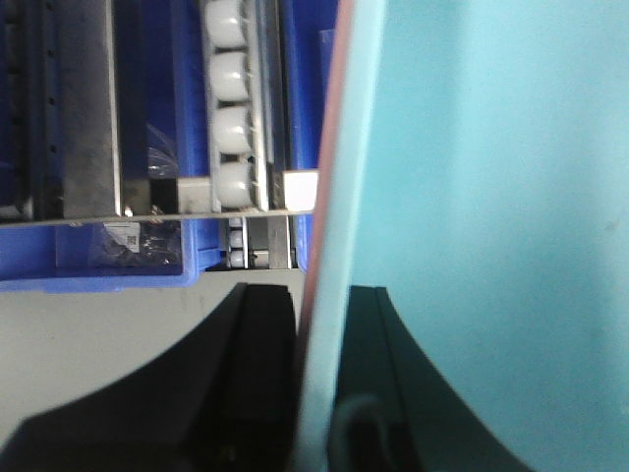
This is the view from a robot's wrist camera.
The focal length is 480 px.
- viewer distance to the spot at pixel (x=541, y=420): 17 cm
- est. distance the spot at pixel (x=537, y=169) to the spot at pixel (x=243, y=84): 21 cm
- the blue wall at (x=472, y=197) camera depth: 17 cm
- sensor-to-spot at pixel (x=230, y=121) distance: 32 cm
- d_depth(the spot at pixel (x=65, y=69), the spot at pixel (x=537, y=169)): 14 cm
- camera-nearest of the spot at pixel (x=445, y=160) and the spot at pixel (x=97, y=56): the spot at pixel (x=445, y=160)
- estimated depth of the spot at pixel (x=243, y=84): 32 cm
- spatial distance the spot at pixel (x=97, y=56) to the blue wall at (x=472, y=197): 25 cm
